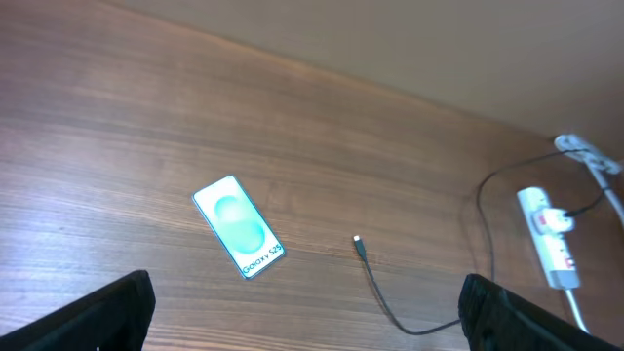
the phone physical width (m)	0.068
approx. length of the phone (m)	0.146
